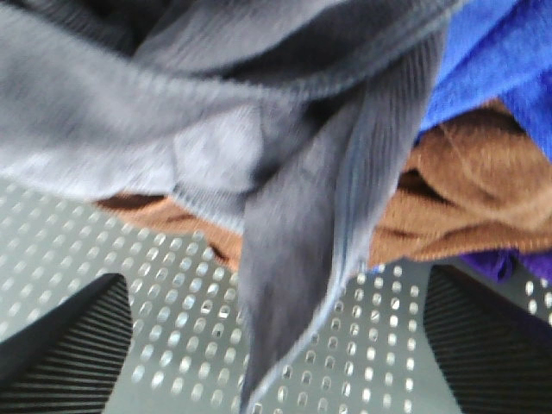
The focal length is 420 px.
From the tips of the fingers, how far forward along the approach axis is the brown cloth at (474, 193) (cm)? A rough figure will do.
I'd say 6cm.
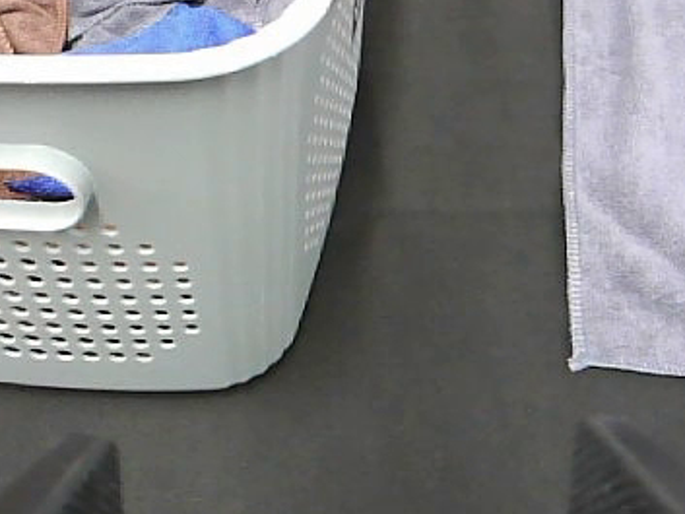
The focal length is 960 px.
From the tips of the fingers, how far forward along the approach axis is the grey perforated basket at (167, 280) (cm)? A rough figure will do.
I'd say 20cm.
